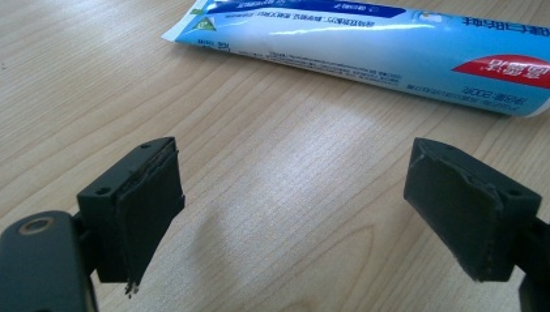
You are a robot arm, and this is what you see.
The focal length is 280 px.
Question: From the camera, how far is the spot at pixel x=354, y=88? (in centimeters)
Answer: 15.2

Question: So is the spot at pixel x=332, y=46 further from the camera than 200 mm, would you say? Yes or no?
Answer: no

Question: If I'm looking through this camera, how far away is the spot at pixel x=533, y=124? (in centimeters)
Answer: 13.7

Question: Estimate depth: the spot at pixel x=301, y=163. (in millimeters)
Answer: 132

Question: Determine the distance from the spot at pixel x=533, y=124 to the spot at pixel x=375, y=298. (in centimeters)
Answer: 11.7

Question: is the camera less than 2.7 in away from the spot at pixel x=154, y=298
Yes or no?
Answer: no

